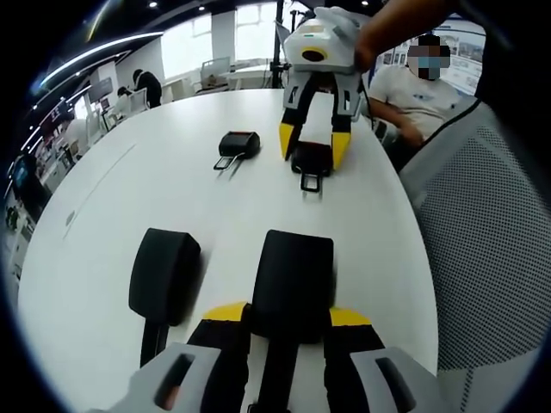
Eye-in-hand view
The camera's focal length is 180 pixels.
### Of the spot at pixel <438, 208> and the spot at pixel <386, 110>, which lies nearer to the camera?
the spot at pixel <438, 208>

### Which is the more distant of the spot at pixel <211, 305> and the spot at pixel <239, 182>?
the spot at pixel <239, 182>

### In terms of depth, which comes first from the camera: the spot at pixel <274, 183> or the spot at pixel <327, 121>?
the spot at pixel <274, 183>

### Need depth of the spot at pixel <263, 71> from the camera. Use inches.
56.7 in

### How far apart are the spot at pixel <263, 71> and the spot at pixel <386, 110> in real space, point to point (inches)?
58.5 in

